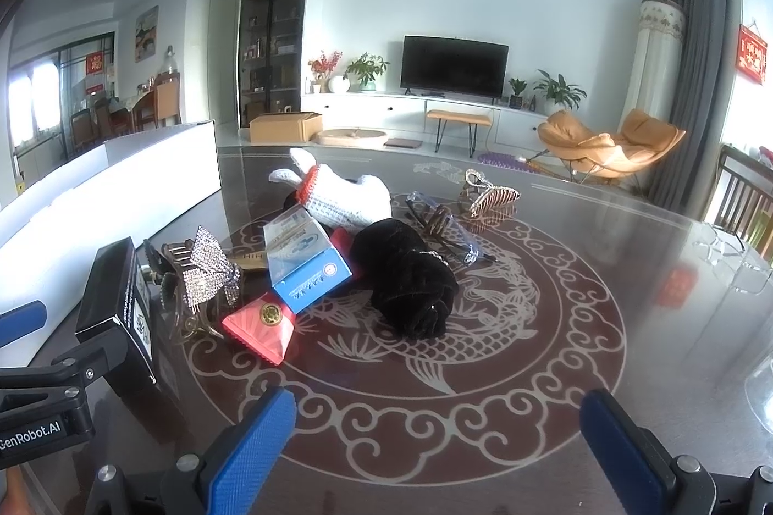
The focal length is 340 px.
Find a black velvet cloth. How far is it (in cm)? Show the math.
Location: (415, 288)
Endpoints: (375, 307), (432, 253)
Span in the image = √((432 − 375)² + (307 − 253)²) = 79 px
Real span ≈ 5.0 cm
Distance = focal length × real span ÷ span in the image = 340 × 5.0 ÷ 79 = 21.5 cm
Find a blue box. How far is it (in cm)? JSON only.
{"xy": [305, 265], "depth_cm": 17.0}
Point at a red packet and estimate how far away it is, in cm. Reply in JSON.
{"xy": [263, 325], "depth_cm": 18.3}
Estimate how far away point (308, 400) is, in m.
0.167
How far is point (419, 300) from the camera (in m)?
0.200
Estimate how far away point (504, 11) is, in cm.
204.8
